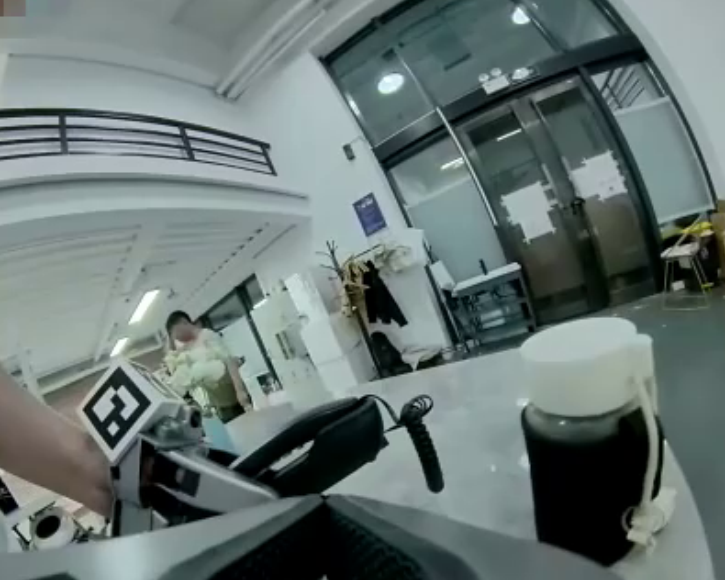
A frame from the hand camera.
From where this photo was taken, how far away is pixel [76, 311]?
241 cm
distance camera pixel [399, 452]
35 cm
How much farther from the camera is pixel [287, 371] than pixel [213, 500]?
334 cm
